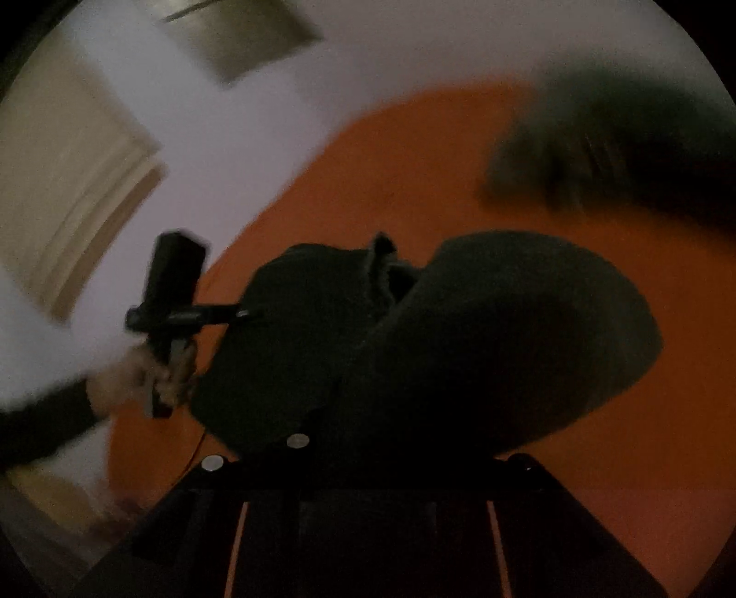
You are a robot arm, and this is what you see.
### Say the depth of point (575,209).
25.1 cm

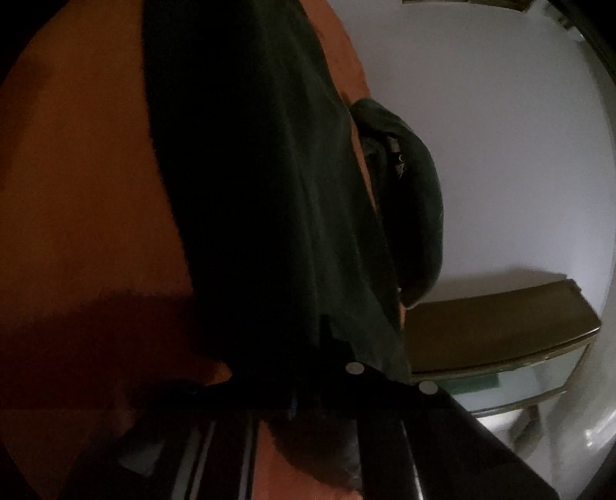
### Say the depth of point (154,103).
7.3 cm

